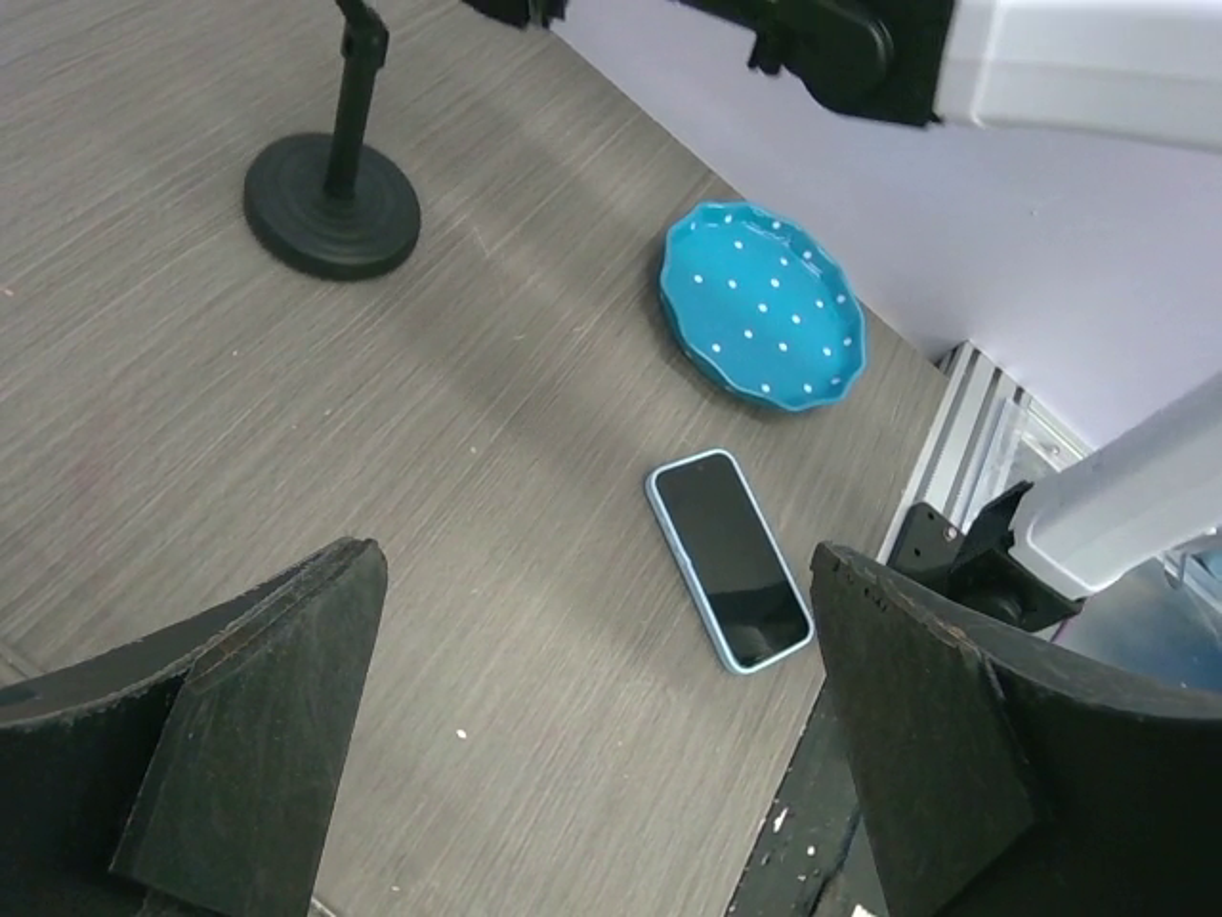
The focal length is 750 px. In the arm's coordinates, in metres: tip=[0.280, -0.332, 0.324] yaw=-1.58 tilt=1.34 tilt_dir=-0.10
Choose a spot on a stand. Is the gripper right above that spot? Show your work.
Stand: at (333, 209)
Going straight down, the gripper lands at: (390, 725)
Error right in the image: about -0.077 m
Error up in the image: about 0.314 m
Image right, in the arm's axes = (cos(yaw), sin(yaw)) = (cos(-1.58), sin(-1.58)) = (-0.009, -1.000)
Image up, in the arm's axes = (-sin(yaw), cos(yaw)) = (1.000, -0.009)
Move = error right * image right + error up * image up = -0.077 * (-0.009, -1.000) + 0.314 * (1.000, -0.009) = (0.315, 0.074) m
Target = tip + move = (0.280, -0.332) + (0.315, 0.074) = (0.595, -0.258) m
Distance to move = sqrt(0.315^2 + 0.074^2) = 0.324 m
Lined up (within 0.02 m)? 0.324 >= 0.02, so no
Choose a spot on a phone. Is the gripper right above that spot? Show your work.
Phone: at (722, 545)
Going straight down, the gripper lands at: (390, 725)
Error right in the image: about 0.210 m
Error up in the image: about 0.126 m
Image right, in the arm's axes = (cos(yaw), sin(yaw)) = (cos(-1.58), sin(-1.58)) = (-0.009, -1.000)
Image up, in the arm's axes = (-sin(yaw), cos(yaw)) = (1.000, -0.009)
Move = error right * image right + error up * image up = 0.210 * (-0.009, -1.000) + 0.126 * (1.000, -0.009) = (0.124, -0.211) m
Target = tip + move = (0.280, -0.332) + (0.124, -0.211) = (0.404, -0.543) m
Distance to move = sqrt(0.124^2 + (-0.211)^2) = 0.245 m
Lined up (within 0.02 m)? 0.245 >= 0.02, so no
